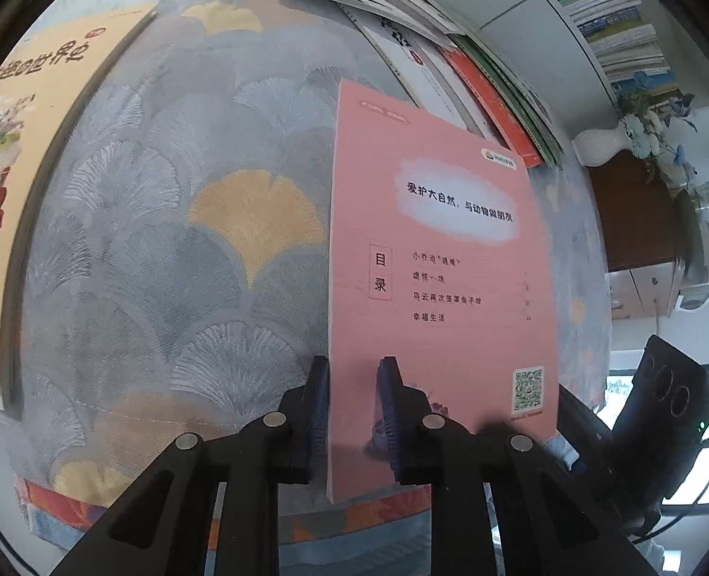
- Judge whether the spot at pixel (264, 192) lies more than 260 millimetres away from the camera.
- No
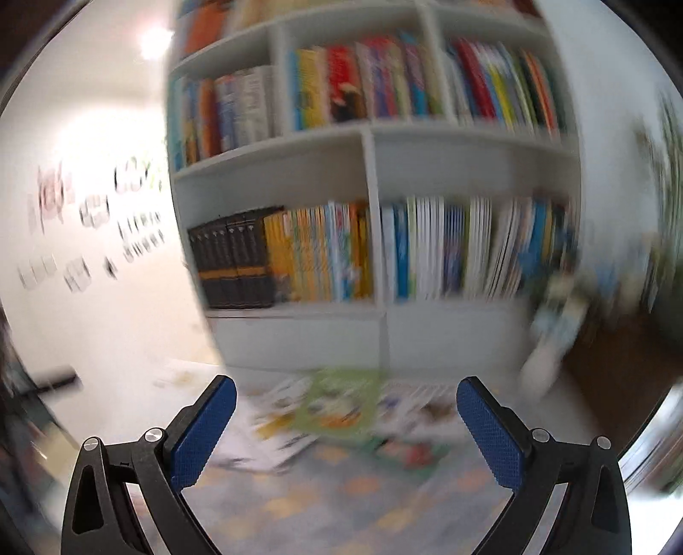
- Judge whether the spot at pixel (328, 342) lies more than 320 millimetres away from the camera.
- Yes
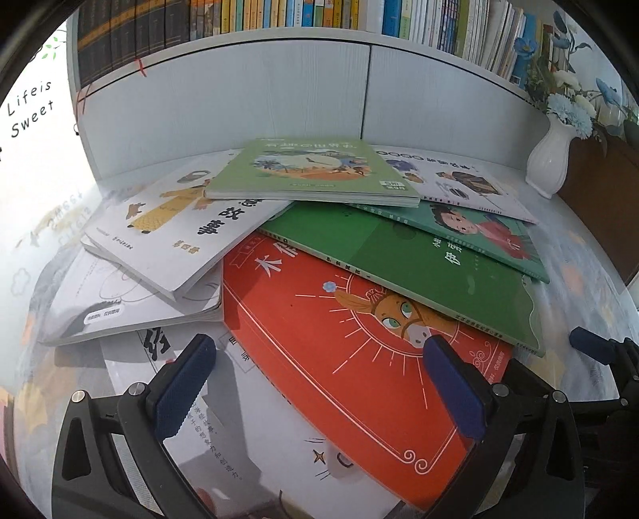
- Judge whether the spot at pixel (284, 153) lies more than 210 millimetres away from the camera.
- Yes
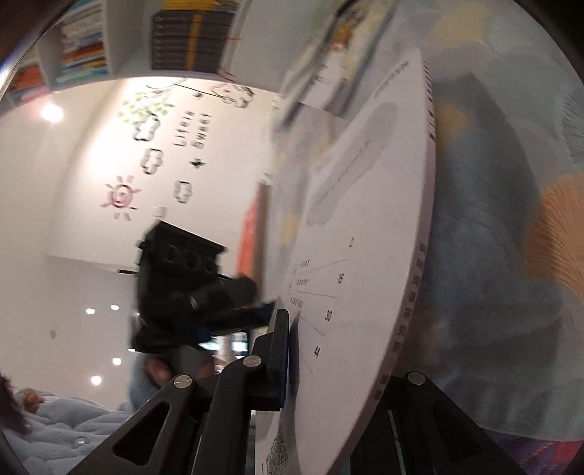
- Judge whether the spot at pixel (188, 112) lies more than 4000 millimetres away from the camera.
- No
